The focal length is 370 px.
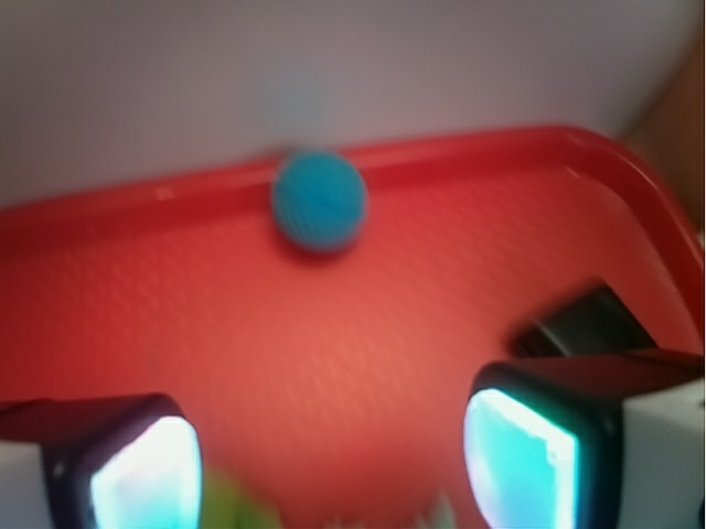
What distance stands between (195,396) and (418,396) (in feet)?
0.283

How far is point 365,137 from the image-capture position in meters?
0.186

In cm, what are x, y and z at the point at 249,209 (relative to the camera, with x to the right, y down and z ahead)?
(-4.0, -2.8, 17.1)

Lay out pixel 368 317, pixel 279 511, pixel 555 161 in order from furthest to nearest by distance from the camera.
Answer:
pixel 555 161 → pixel 368 317 → pixel 279 511

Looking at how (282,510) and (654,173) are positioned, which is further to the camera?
(654,173)

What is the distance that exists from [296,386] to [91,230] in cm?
11.5

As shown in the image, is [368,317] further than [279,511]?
Yes

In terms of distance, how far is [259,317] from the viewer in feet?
0.494

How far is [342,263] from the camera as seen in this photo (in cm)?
16.3

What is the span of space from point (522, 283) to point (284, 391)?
4.61 inches

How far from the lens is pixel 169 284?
0.153 metres

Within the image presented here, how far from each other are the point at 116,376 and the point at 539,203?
0.697 feet

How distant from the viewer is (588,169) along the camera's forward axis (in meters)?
0.193

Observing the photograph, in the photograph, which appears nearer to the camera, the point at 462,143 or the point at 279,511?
the point at 279,511

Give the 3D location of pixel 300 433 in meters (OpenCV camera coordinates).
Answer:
(-0.013, 0.061, 0.134)

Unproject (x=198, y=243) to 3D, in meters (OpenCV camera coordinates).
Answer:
(-0.061, -0.012, 0.161)

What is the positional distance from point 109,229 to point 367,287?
0.118 m

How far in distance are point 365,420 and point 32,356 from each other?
136 mm

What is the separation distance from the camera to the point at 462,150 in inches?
7.32

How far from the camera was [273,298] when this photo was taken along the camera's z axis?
6.10 inches

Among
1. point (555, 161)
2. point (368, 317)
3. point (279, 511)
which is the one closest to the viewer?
point (279, 511)

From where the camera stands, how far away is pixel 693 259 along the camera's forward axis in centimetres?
16.2

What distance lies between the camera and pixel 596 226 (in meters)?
0.184
